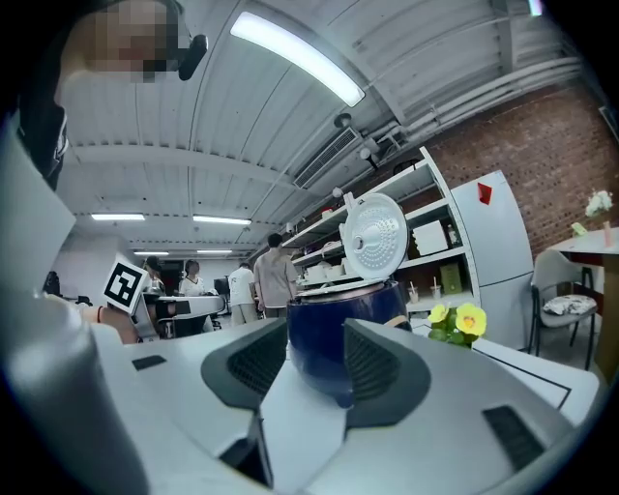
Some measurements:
| the point at (436, 225) range from camera | 1.02 meters |
| the cooker at (338, 334) distance from the point at (195, 197) | 3.30 meters |
| measured depth of the point at (383, 190) | 1.45 meters |
| straight-line distance the point at (297, 204) to the point at (325, 166) | 1.58 meters |
| depth at the cooker at (338, 334) | 0.21 meters |
| the point at (297, 204) or the point at (195, 197) farther away | the point at (297, 204) |
| estimated depth of the point at (325, 166) | 1.93 meters |
| the point at (253, 228) range from camera | 4.17 meters |
